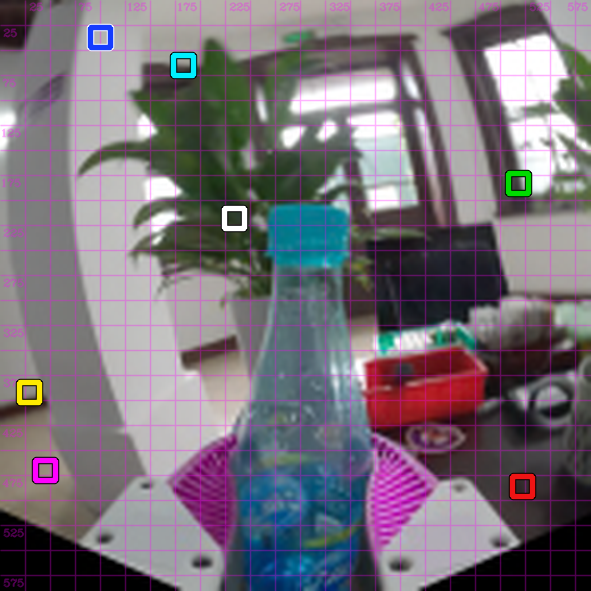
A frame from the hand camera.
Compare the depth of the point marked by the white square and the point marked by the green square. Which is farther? The point marked by the green square.
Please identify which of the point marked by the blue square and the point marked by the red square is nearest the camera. The point marked by the red square.
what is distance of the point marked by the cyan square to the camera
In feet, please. 9.3 ft.
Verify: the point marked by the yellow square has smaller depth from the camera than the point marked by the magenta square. No.
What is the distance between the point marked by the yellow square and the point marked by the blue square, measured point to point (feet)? 8.6 ft.
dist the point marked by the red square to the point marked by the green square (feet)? 10.8 ft.
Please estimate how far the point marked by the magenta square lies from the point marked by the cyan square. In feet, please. 12.1 ft.
